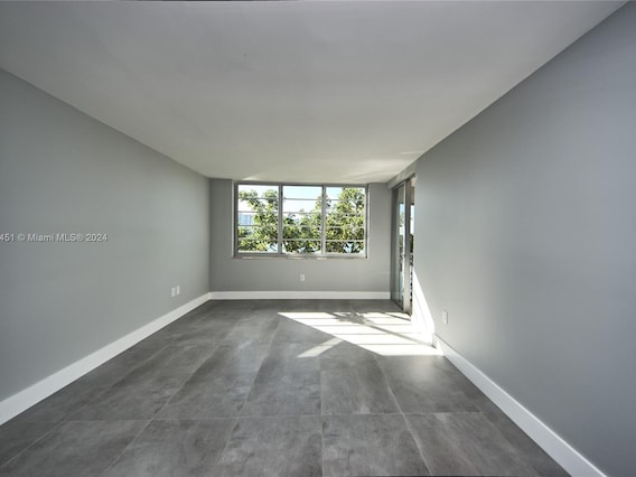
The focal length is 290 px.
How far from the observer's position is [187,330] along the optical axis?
159 inches

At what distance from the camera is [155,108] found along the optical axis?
8.38 ft

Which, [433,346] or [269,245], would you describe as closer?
[433,346]

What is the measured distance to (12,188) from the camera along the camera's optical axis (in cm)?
214

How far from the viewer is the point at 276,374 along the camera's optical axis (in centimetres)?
277

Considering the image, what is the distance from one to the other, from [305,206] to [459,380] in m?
4.21

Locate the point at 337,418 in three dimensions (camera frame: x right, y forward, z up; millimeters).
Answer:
(145, 2103, -1298)

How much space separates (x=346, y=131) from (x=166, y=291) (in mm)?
3393

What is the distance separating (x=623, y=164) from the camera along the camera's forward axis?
1353 mm

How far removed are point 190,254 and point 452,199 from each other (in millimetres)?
4213

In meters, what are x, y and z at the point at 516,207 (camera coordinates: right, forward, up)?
(1.45, 2.10, 0.22)

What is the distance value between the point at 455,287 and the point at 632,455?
1.76 meters

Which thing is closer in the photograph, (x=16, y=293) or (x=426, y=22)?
(x=426, y=22)

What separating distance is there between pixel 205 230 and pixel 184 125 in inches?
119

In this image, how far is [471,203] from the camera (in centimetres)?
271

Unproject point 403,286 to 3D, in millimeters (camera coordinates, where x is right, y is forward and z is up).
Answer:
(1506, 5077, -833)

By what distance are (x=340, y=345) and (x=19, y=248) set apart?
3050 millimetres

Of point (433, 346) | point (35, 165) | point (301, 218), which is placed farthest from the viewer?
point (301, 218)

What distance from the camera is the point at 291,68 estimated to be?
6.21 feet

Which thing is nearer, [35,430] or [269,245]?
[35,430]

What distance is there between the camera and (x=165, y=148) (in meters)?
3.83

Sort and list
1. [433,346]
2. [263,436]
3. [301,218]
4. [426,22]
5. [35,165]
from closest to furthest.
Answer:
[426,22], [263,436], [35,165], [433,346], [301,218]

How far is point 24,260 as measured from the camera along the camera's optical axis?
2207 millimetres
